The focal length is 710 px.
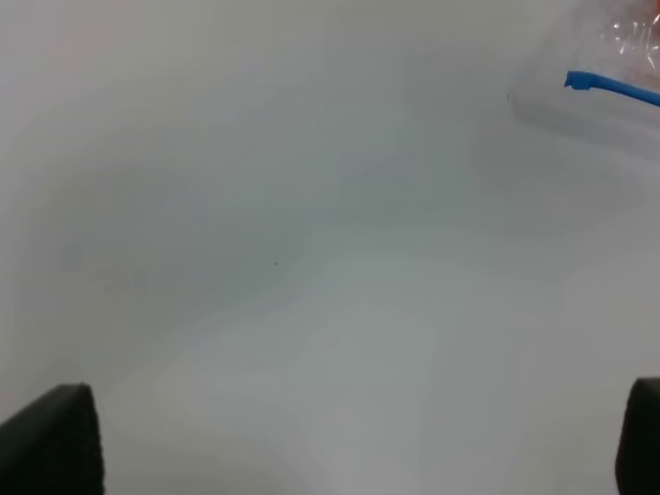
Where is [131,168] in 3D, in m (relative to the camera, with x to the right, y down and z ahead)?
(-0.141, -0.056, 0.517)

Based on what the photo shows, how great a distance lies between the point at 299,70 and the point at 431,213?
16.2 centimetres

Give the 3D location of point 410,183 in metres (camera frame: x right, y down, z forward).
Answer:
(0.057, -0.045, 0.506)

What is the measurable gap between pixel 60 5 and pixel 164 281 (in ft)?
0.912

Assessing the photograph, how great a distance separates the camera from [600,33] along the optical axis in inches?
22.65

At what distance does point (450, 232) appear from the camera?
1.595 ft

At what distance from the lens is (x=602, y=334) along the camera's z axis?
17.60 inches

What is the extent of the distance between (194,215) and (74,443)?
391 millimetres

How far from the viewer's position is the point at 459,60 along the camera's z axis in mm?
563

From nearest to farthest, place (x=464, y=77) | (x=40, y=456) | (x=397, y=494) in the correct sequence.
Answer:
1. (x=40, y=456)
2. (x=397, y=494)
3. (x=464, y=77)

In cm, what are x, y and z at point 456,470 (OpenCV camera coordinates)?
(7.2, 12.8, 40.8)

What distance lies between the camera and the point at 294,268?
0.475 m

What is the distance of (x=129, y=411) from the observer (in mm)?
429

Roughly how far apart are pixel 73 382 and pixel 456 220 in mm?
267

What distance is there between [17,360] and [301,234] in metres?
0.194

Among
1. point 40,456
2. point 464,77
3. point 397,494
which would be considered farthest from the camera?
point 464,77

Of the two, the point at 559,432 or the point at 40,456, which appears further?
the point at 559,432

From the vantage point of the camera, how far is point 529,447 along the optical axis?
41.4 cm

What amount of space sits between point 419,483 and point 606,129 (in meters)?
0.295

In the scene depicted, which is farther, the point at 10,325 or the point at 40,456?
the point at 10,325

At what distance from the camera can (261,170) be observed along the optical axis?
0.514 metres

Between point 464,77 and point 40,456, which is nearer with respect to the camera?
point 40,456

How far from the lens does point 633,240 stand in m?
0.480
